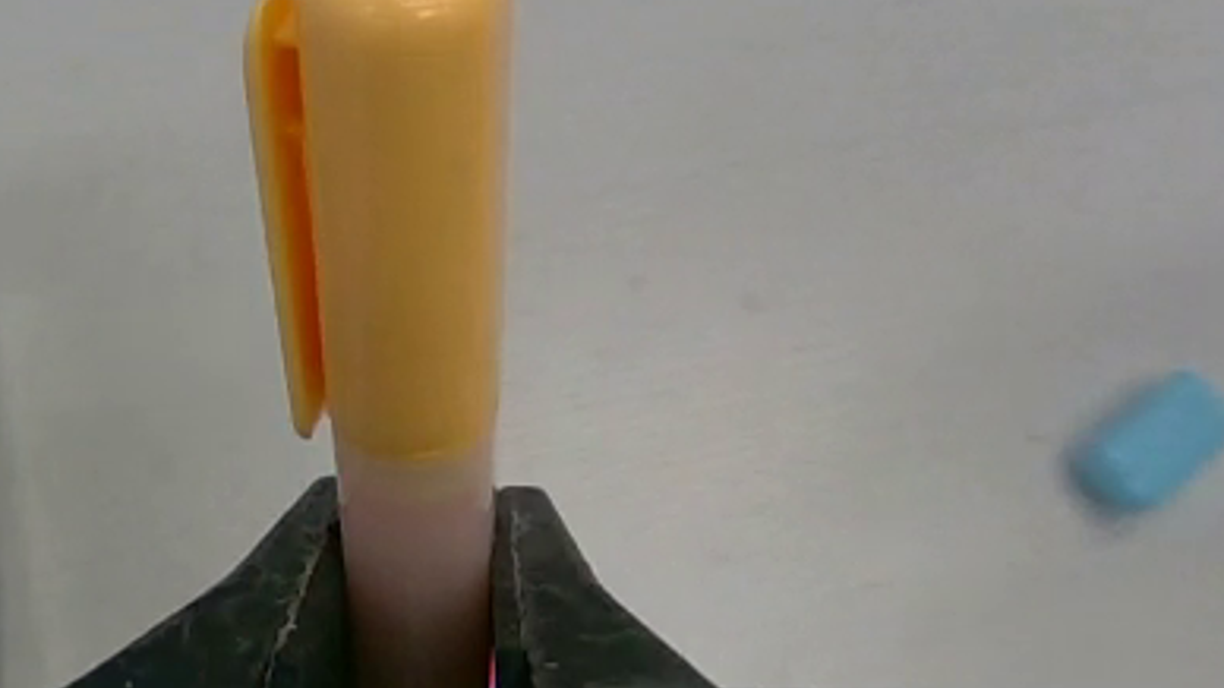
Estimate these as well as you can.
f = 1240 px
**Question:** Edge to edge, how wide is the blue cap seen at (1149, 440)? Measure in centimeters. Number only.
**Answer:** 2.6

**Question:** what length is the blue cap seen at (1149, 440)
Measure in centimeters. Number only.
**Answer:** 4.4

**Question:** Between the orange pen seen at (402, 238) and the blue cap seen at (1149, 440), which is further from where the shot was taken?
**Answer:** blue cap

